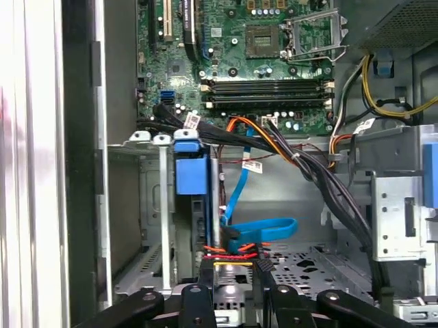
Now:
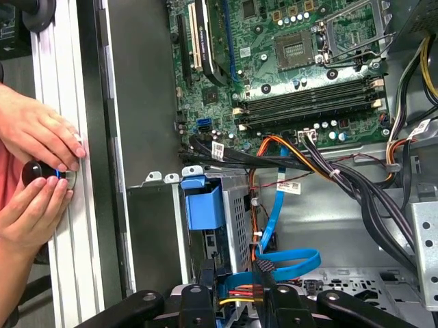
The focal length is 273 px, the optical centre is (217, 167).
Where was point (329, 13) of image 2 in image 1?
[295, 15]
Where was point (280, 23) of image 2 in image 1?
[253, 12]
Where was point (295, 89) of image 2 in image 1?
[260, 77]
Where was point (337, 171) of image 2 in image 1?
[298, 155]
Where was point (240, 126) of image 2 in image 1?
[207, 103]
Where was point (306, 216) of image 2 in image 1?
[256, 196]
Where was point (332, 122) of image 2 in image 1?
[290, 113]
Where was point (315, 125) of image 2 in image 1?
[276, 113]
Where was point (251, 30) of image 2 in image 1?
[224, 12]
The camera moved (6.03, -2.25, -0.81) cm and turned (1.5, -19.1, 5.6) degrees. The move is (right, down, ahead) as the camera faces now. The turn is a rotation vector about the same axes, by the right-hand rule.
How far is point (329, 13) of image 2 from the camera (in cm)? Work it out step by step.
In image 1: (295, 15)
Lens distortion: small
With the camera's turn undone = (295, 15) rotated by (-1.5, 19.1, -5.6) degrees = (387, -12)
Shift in x = 387 - 329 = 58 px
Pixels from centre = 387 - 217 = 170 px
Depth = (focal length · move right - pixels from centre · move ahead) / shift = (273 · 6.03 - 170 · (-0.81)) / 58 = (1646.19 - (-137.7)) / 58 = 1783.89 / 58 = 30.8 cm
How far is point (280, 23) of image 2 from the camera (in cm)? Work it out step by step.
In image 1: (253, 12)
Lens distortion: small
With the camera's turn undone = (253, 12) rotated by (-1.5, 19.1, -5.6) degrees = (335, -1)
Shift in x = 335 - 280 = 55 px
Pixels from centre = 335 - 217 = 118 px
Depth = (focal length · move right - pixels from centre · move ahead) / shift = (273 · 6.03 - 118 · (-0.81)) / 55 = (1646.19 - (-95.58)) / 55 = 1741.77 / 55 = 31.7 cm
